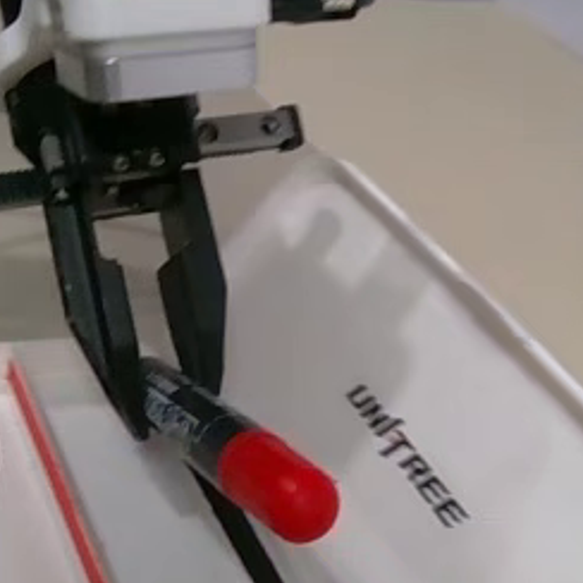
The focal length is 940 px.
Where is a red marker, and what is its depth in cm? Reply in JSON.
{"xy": [259, 471], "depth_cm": 21.7}
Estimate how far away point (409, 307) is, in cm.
29.9
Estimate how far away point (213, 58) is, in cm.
21.4
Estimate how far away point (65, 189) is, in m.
0.259
